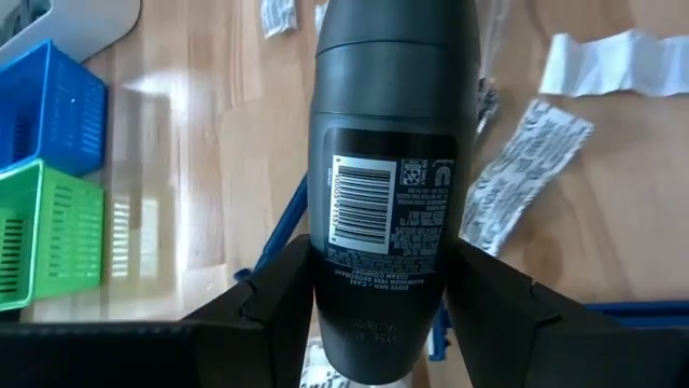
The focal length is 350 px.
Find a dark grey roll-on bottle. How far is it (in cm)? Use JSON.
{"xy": [391, 134], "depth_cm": 7.8}
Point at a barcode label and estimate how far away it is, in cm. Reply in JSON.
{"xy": [362, 192], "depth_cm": 8.2}
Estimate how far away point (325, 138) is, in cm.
8.5
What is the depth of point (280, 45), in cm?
26.2
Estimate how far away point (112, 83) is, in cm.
35.1
